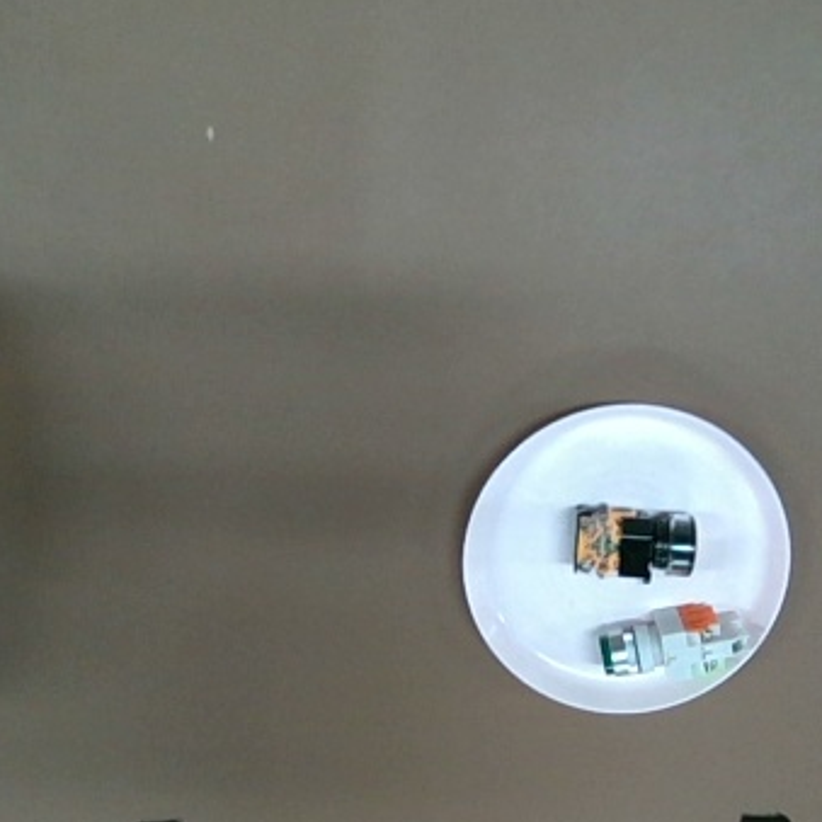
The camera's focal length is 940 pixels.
What's the plate located at (624, 454)'s width, in cm? Tell me briefly.
Answer: Looks like 18.6 cm.
